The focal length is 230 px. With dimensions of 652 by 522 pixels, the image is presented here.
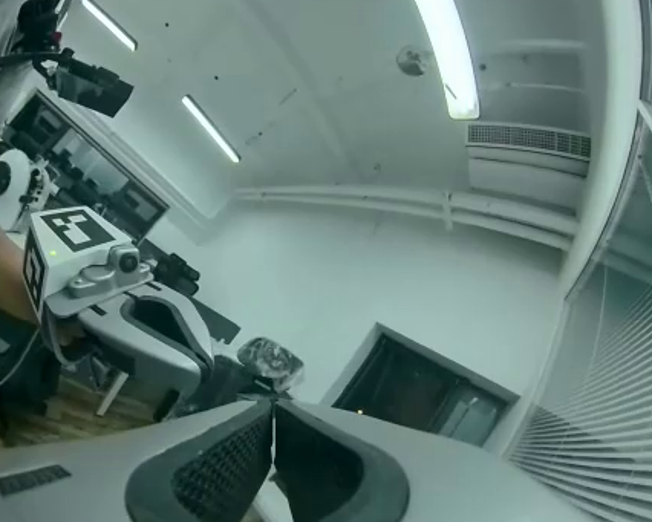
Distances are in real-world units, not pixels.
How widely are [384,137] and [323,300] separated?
6.489 feet

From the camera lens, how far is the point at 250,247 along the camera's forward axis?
12.109 ft

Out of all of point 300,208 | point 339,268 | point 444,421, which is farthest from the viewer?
point 300,208

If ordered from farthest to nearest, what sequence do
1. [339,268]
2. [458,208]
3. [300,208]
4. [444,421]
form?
[300,208] → [339,268] → [458,208] → [444,421]

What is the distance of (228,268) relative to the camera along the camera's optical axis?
3594 mm

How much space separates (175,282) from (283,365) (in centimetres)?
274.3

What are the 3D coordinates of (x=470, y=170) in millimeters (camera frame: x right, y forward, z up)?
(1254, 1873, 779)

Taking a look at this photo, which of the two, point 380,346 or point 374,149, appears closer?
point 380,346

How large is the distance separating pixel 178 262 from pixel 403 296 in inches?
138.67

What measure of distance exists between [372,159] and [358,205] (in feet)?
2.38

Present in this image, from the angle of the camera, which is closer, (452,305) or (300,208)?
(452,305)

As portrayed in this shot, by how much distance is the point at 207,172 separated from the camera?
4.34 meters

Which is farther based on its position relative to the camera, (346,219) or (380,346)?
(346,219)

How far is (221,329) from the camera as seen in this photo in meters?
2.21

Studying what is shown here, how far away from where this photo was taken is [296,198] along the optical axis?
11.385ft

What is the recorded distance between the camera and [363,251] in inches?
104.55

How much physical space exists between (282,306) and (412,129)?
2420mm

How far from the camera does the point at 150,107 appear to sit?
3234 mm

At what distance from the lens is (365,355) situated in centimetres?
208.9

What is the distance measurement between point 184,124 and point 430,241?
468.8cm

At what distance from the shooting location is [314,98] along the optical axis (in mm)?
2583

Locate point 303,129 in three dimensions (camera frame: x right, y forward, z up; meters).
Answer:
(-0.251, 3.076, 1.853)

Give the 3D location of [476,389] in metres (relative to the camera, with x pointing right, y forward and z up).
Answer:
(1.269, 1.612, -0.982)
